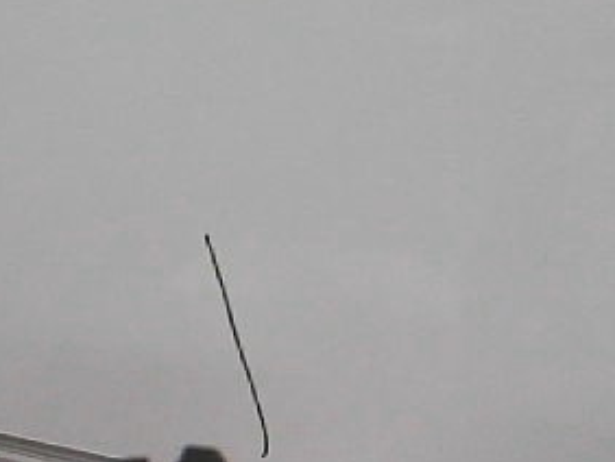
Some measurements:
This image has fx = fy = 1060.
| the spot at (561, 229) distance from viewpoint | 31.5 cm |
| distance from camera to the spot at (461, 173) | 32.2 cm |
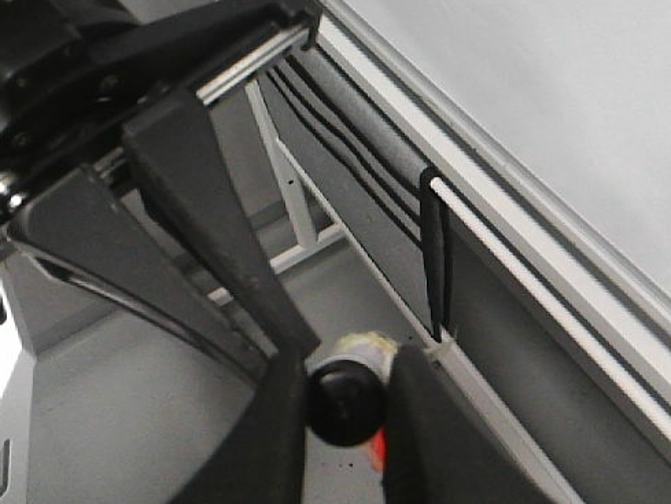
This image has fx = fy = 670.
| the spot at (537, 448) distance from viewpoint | 67.5 cm |
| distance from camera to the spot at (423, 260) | 63.8 cm |
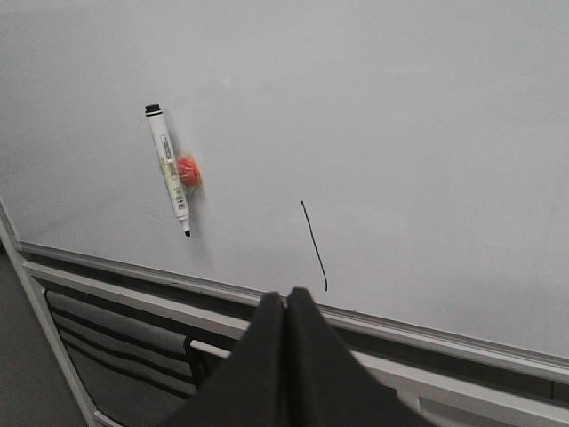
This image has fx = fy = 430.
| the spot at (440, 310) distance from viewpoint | 34.2 cm |
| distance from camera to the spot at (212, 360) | 58.9 cm |
